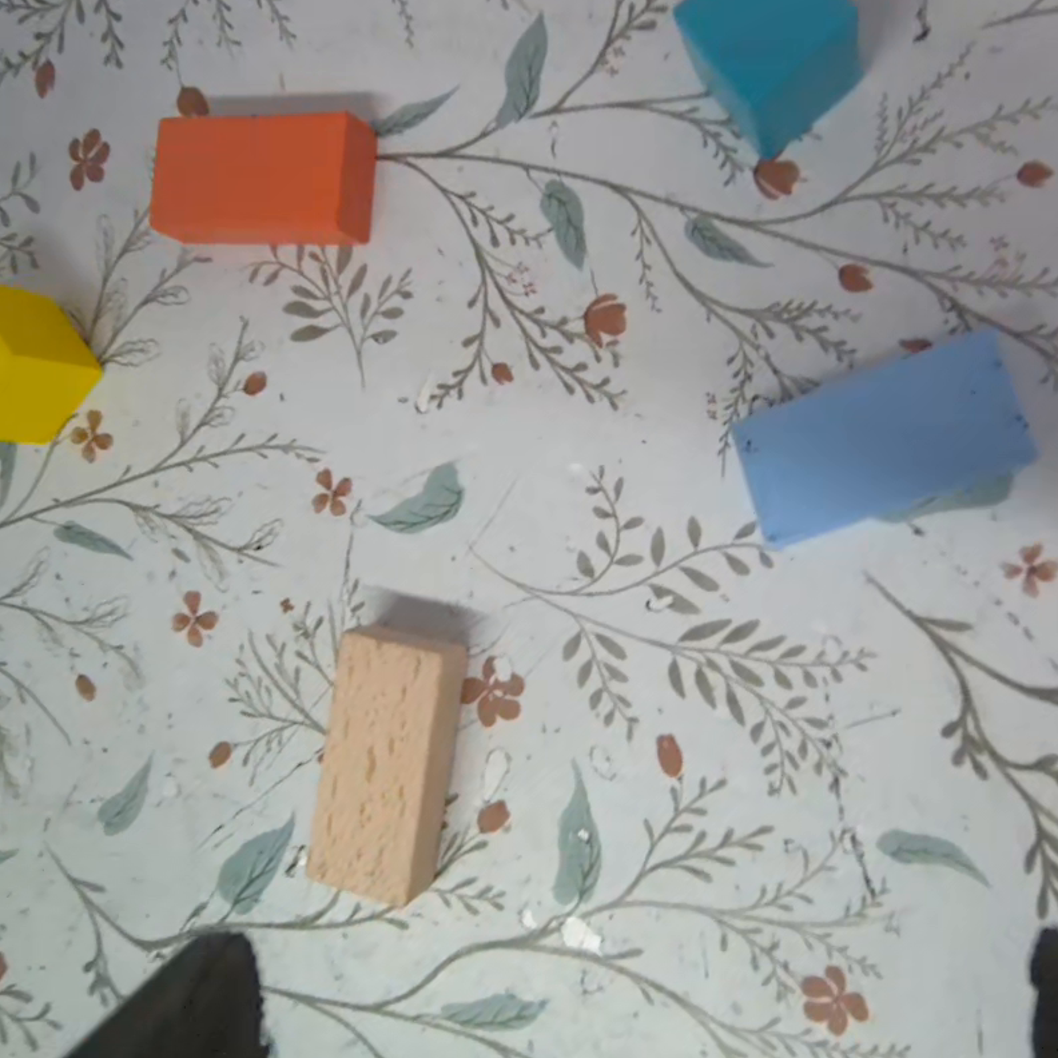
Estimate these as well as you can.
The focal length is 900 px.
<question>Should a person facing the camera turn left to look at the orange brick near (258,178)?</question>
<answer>no</answer>
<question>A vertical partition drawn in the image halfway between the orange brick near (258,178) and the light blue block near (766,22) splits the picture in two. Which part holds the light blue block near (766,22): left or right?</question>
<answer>right</answer>
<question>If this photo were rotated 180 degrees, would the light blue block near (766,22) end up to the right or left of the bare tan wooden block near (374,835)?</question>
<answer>left</answer>
